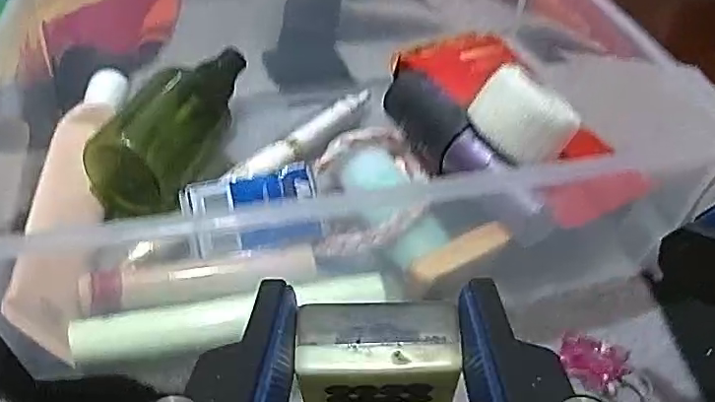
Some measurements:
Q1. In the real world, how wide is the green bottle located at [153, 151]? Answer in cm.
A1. Roughly 3.9 centimeters.

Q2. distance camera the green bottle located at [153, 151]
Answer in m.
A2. Depth: 0.209 meters.

